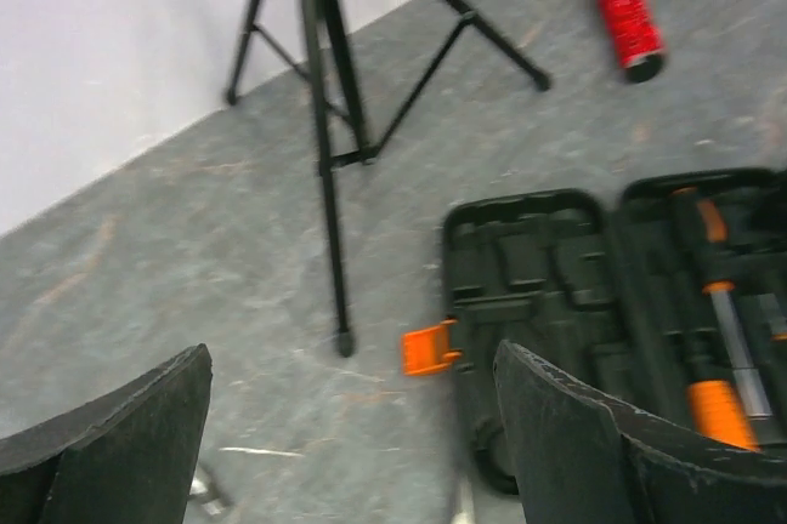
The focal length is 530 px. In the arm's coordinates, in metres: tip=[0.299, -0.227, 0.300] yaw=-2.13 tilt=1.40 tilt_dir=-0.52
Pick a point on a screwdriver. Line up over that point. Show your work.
Screwdriver: pixel (701, 225)
Spot straight below the gripper: (424, 503)
Error right in the picture ≈ 0.240 m
Error up in the picture ≈ 0.201 m
Picture right, in the arm's axes = (cos(yaw), sin(yaw)) = (cos(-2.13), sin(-2.13)) = (-0.531, -0.848)
Picture up, in the arm's axes = (-sin(yaw), cos(yaw)) = (0.848, -0.531)
Move = error right × picture right + error up × picture up = 0.240 × (-0.531, -0.848) + 0.201 × (0.848, -0.531) = (0.043, -0.310) m
Goal = tip + move = (0.299, -0.227) + (0.043, -0.310) = (0.342, -0.537) m
Distance to move = √(0.043² + (-0.310)²) = 0.313 m
Lined up before the move (within 0.02 m)? 0.313 ≥ 0.02, so no
